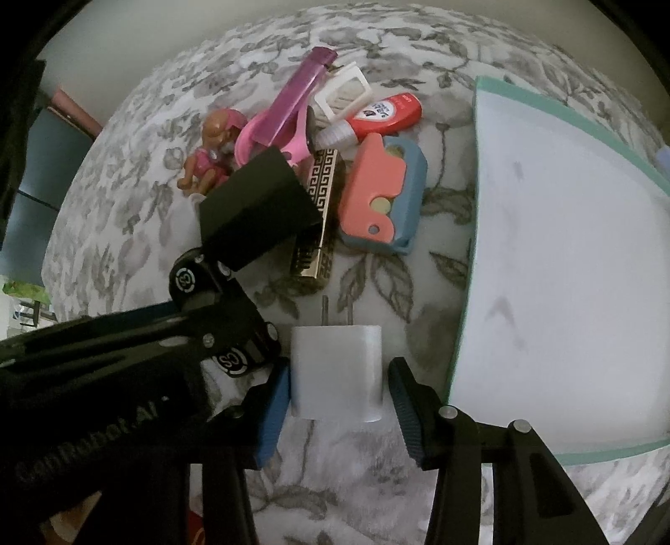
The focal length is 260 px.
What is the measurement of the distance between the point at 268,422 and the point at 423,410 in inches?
2.02

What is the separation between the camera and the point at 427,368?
121 mm

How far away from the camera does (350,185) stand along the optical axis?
0.127m

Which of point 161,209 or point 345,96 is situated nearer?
point 345,96

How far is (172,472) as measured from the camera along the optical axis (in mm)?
49

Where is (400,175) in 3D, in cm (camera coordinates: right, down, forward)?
(3.2, -6.3, 12.2)

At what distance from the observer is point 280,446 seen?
12.8cm

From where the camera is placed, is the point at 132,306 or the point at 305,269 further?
the point at 132,306

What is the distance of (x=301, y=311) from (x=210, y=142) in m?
0.147

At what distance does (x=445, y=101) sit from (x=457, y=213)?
0.107 meters

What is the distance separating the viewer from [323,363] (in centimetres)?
10.4

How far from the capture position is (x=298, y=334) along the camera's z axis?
10.9 cm

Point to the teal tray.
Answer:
(586, 251)

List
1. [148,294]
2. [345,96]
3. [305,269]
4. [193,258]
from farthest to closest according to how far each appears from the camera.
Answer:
1. [148,294]
2. [345,96]
3. [305,269]
4. [193,258]

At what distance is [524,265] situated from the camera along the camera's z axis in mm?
115

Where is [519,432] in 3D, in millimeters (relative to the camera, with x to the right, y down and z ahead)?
(57, 43, 58)

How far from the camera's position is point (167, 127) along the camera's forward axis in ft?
0.735

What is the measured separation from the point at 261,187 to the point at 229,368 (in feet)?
0.282
